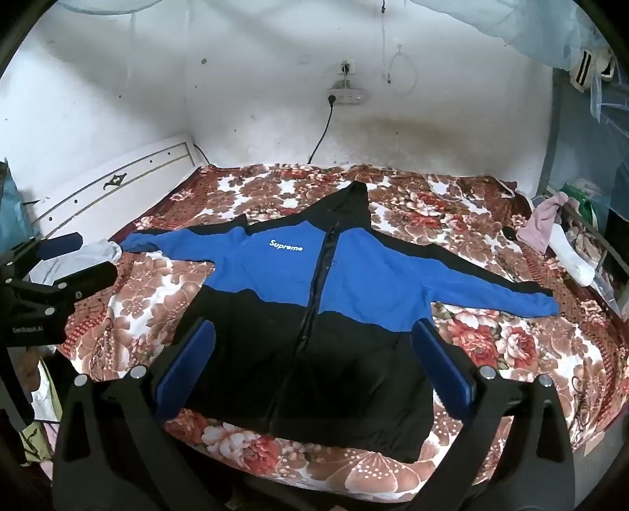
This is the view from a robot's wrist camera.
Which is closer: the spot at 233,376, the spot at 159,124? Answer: the spot at 233,376
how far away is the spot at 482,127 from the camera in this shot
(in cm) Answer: 88.0 cm
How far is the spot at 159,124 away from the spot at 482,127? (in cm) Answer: 175.0 cm
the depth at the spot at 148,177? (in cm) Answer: 99.0 cm
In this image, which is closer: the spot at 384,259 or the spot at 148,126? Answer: the spot at 384,259
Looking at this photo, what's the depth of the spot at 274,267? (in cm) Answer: 63.1 cm
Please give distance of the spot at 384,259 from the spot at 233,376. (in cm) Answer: 47.8 cm
